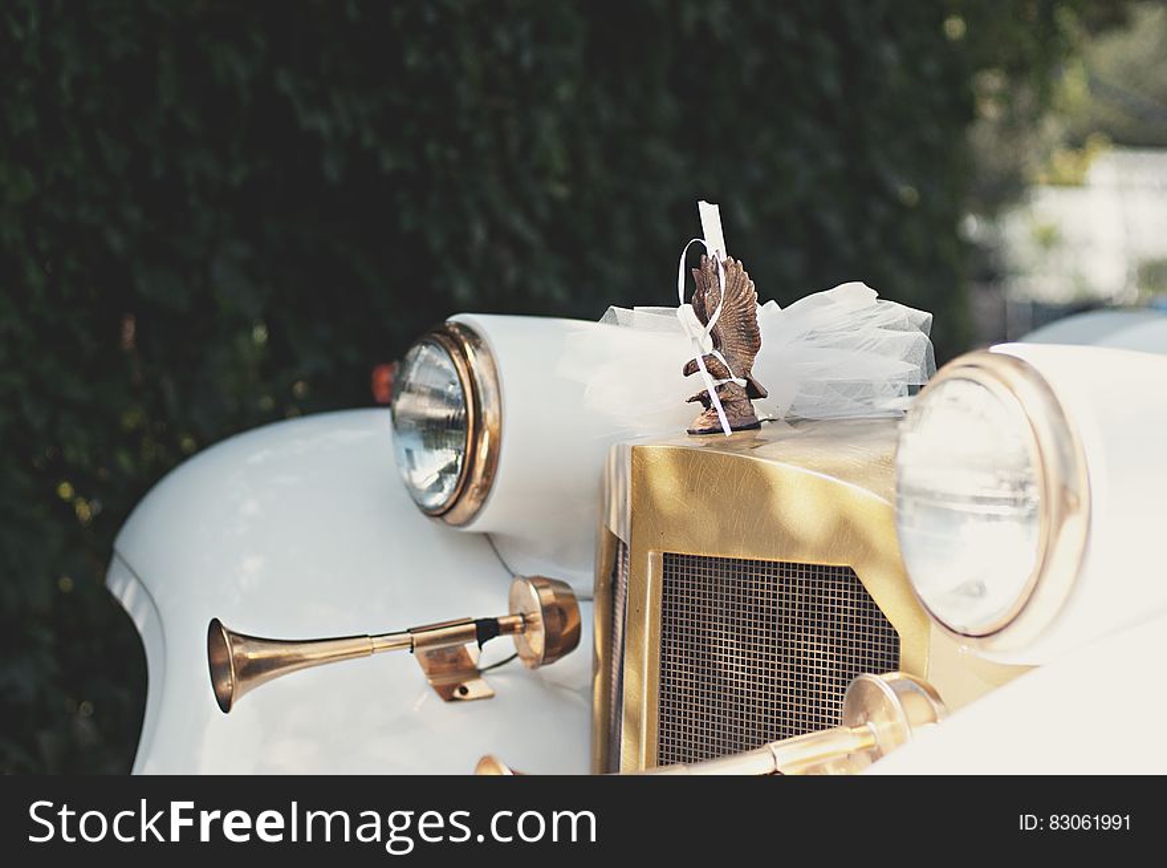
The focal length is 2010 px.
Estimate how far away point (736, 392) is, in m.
1.61
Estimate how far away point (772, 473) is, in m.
1.45
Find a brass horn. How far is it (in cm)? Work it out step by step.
Location: (829, 747)
Endpoints: (475, 771), (944, 712)
Span in the image = √((944 - 475)² + (771 - 712)²) = 473 px
True span ≈ 30.9 cm
Depth = focal length · true span / span in the image = 2010 · 30.9 / 473 = 131.3 cm
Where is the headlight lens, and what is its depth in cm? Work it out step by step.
Location: (991, 501)
Endpoints: (983, 352), (999, 649)
Span in the image = √((999 - 983)² + (649 - 352)²) = 297 px
True span ≈ 17.7 cm
Depth = focal length · true span / span in the image = 2010 · 17.7 / 297 = 119.8 cm
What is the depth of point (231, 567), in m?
1.82
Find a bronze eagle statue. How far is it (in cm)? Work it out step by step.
Location: (728, 345)
Endpoints: (726, 259), (730, 429)
Span in the image = √((730 - 726)² + (429 - 259)²) = 170 px
True span ≈ 13.5 cm
Depth = focal length · true span / span in the image = 2010 · 13.5 / 170 = 159.6 cm
